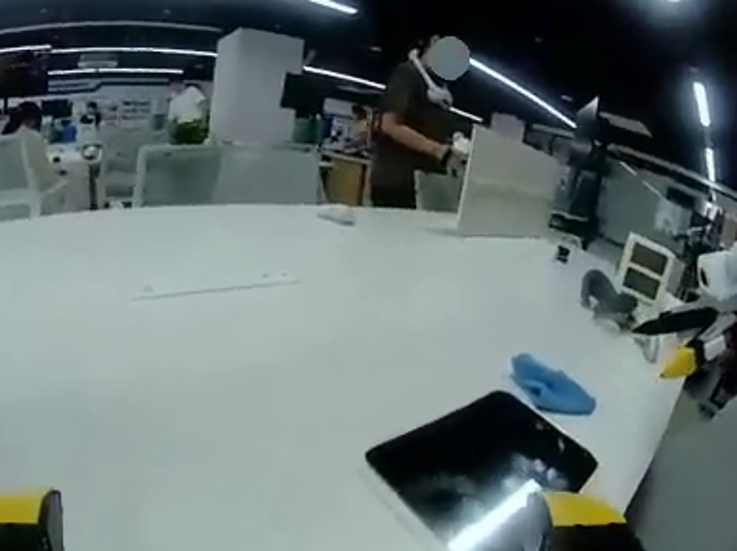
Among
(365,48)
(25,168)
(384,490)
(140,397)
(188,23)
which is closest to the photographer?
(384,490)

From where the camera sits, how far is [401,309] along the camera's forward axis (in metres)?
0.68

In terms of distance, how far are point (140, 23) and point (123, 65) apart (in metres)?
0.72

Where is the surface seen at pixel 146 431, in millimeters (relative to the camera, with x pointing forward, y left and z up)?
(300, 195, -137)

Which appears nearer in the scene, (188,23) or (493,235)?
(493,235)

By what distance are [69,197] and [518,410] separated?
2543 millimetres

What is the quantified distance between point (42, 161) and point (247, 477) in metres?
2.04

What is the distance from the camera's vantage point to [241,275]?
0.70 metres

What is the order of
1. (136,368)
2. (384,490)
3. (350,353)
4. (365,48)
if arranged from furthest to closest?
(365,48)
(350,353)
(136,368)
(384,490)

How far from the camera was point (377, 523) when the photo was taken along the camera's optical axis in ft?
0.88

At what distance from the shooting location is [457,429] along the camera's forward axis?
39.3 cm

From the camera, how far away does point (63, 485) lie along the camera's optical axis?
21.5 centimetres

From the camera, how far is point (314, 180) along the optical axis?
1.83 metres

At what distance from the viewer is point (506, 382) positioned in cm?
51.7

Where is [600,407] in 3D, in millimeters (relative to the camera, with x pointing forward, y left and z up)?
(502, -350, -173)

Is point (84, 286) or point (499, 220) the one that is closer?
point (84, 286)

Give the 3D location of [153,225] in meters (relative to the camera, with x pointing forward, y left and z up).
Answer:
(0.948, 0.551, 0.145)

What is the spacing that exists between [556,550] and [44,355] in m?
0.51

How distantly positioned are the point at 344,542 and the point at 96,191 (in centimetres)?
260.5

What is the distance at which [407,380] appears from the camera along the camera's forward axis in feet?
1.56

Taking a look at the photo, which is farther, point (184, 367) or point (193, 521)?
point (184, 367)

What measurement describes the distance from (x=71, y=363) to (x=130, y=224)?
691 mm

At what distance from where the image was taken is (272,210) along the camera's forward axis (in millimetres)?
1287
